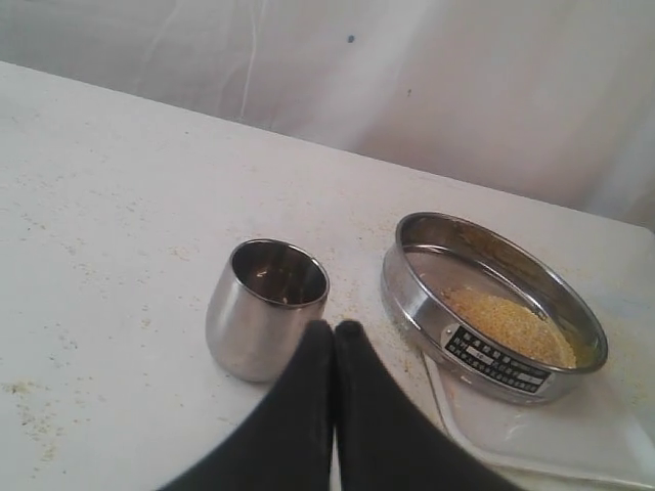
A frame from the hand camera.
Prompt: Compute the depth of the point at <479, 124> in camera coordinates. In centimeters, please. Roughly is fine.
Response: Its depth is about 84 cm.

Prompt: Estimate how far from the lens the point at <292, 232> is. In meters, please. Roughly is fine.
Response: Roughly 0.50 m from the viewpoint.

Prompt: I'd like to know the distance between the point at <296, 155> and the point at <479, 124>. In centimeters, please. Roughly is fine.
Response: Somewhere around 35 cm.

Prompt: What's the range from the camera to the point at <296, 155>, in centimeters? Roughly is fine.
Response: Looks like 68 cm.

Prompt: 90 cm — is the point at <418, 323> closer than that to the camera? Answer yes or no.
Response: yes

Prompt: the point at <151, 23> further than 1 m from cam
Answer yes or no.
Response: no

